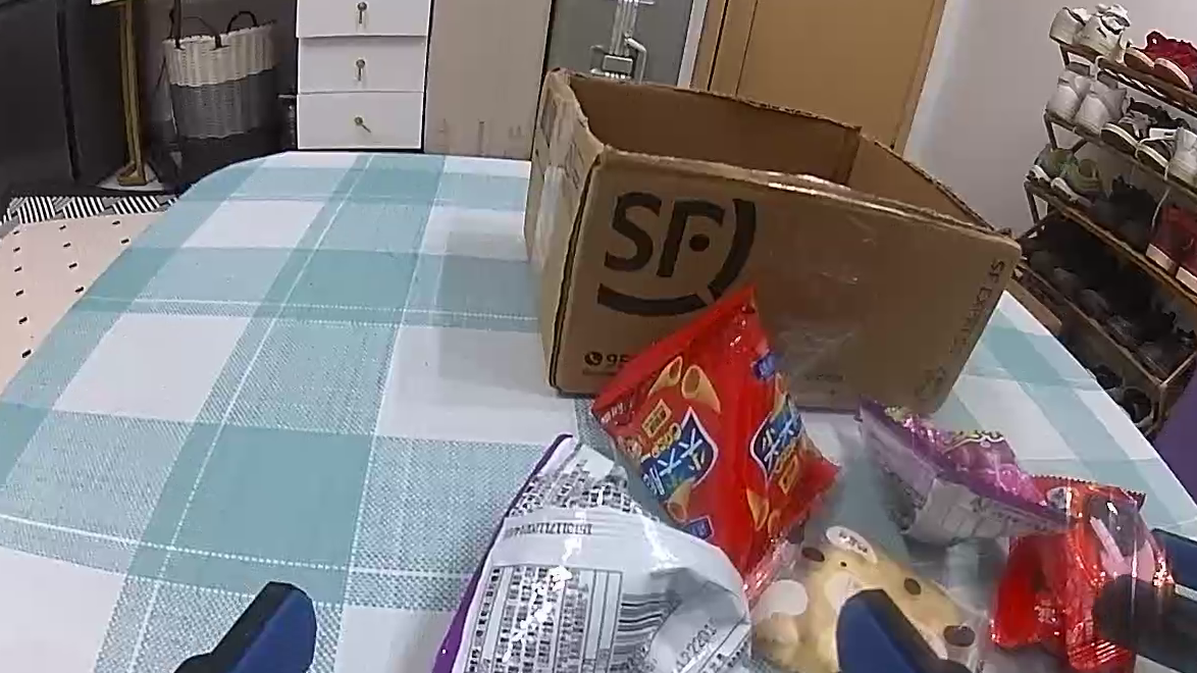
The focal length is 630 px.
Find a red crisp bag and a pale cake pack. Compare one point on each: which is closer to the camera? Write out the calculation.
Red crisp bag: at (717, 438), depth ≈ 21.7 cm
Pale cake pack: at (818, 620), depth ≈ 18.0 cm
Compare the depths: 18.0 < 21.7
Closer: pale cake pack
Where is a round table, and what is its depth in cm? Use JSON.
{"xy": [185, 400], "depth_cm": 24.2}
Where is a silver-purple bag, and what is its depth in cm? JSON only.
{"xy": [593, 613], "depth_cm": 14.6}
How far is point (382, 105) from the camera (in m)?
1.682
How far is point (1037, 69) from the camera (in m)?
1.724
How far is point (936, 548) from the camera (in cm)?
24.1
